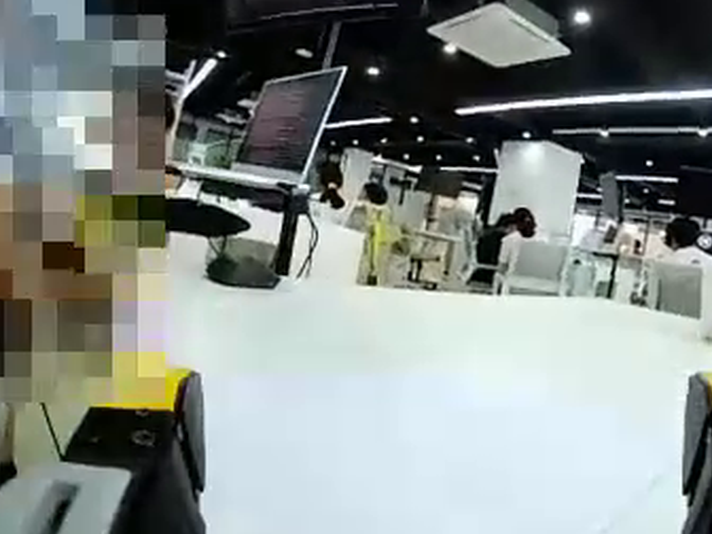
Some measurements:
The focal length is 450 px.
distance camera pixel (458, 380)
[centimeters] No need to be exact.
37 centimeters.
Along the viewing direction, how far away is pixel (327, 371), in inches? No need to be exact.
14 inches.
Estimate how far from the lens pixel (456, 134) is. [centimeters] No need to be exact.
515 centimeters.
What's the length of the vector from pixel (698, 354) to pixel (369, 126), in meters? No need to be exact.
5.13 meters.
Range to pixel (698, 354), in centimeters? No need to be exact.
52 centimeters.
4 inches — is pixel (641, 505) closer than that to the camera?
No.
